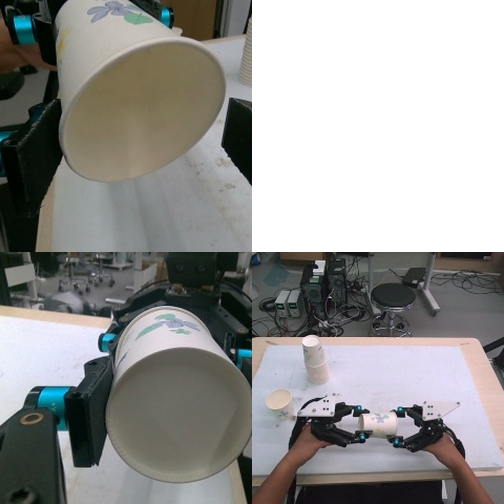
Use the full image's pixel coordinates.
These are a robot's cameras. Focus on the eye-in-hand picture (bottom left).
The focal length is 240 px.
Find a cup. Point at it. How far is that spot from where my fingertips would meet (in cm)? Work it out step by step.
Where the fingertips would meet: pixel (175, 387), depth ≈ 11.4 cm
Cup: pixel (181, 416), depth ≈ 8.7 cm
Ahead = object depth - fingertip depth = 8.7 - 11.4 = -2.7 cm
Right of the fingertips ≈ 0.0 cm
Down from the fingertips ≈ 0.9 cm
Distance = √(ahead² + right² + down²) = √((-2.7)² + 0.0² + 0.9²) = 2.8 cm
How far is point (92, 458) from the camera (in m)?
0.080
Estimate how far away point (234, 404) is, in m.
0.086
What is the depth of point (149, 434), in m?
0.087
